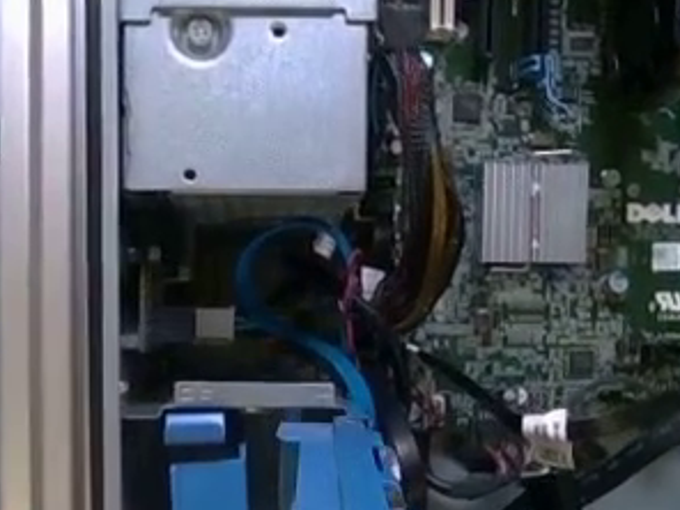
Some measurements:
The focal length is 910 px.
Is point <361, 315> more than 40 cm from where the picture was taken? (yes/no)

No.

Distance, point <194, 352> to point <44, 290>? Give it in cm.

About 13.3 cm.

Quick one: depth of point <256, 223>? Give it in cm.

About 30.7 cm.

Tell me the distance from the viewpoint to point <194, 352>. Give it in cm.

About 29.0 cm.

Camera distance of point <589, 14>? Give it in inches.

About 15.6 in.

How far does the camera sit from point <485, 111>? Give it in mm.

About 392 mm.

